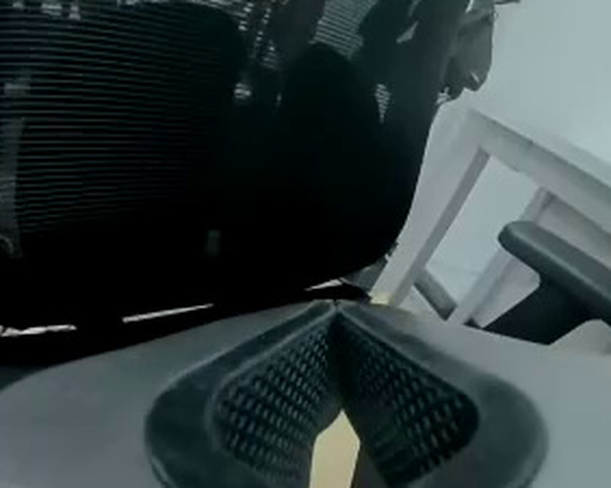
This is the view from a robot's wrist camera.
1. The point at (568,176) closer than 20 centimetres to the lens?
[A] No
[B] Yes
A
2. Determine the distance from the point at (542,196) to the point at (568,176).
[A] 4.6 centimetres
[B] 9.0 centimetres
B
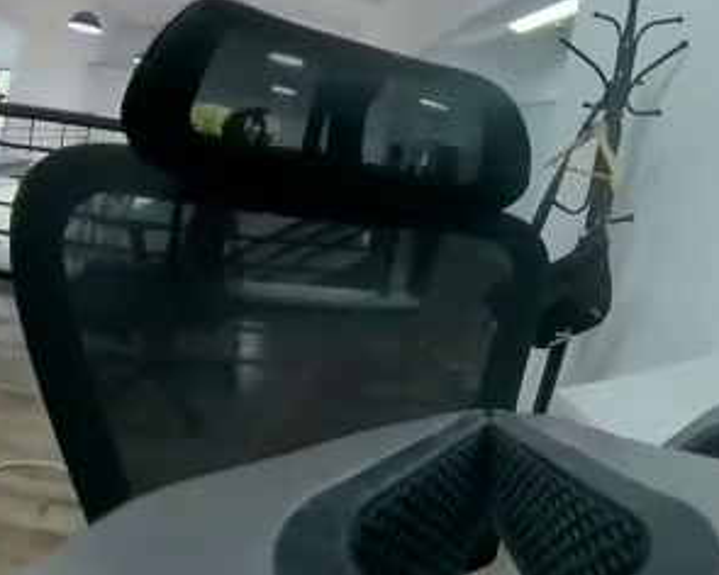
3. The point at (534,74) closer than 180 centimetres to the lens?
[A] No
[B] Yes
A
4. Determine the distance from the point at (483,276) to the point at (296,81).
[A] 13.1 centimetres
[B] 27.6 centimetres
B
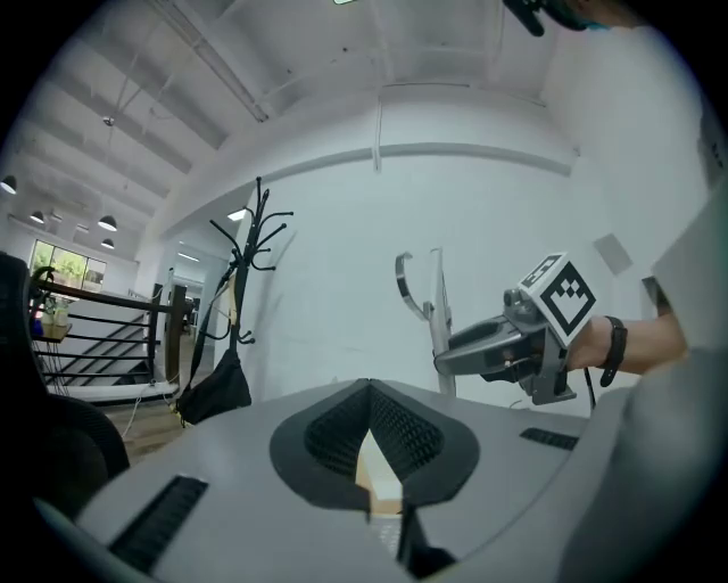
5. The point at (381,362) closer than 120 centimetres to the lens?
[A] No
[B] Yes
B
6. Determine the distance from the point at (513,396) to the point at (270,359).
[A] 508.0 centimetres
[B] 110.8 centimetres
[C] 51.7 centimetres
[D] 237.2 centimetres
B
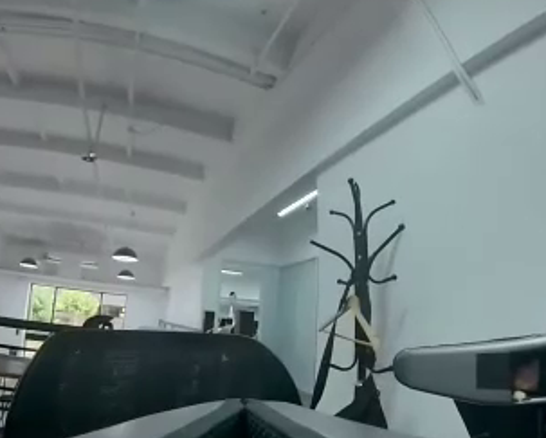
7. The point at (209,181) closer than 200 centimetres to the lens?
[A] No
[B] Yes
A
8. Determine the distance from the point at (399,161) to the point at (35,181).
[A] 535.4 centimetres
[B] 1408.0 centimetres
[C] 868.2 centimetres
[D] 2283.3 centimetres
A
